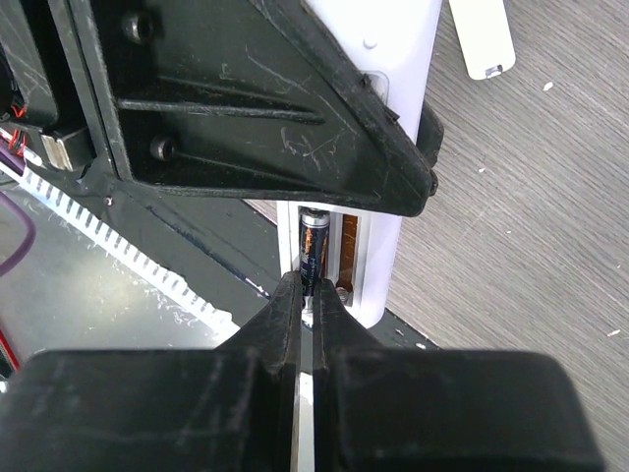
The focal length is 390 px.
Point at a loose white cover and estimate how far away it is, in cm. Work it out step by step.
Location: (482, 39)
Endpoints: (459, 42), (508, 29)
Span in pixels = √((508 - 459)² + (42 - 29)²) = 51 px
Physical span ≈ 2.8 cm
Distance = focal length · physical span / span in pixels = 390 · 2.8 / 51 = 21.4 cm
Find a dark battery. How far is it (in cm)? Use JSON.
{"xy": [313, 246], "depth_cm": 13.2}
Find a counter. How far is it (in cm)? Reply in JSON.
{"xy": [550, 197], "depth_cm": 25.7}
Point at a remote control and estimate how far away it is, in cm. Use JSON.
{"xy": [381, 265], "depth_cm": 13.2}
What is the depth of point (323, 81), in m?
0.088
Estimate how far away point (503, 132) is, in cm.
24.9
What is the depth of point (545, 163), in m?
0.250
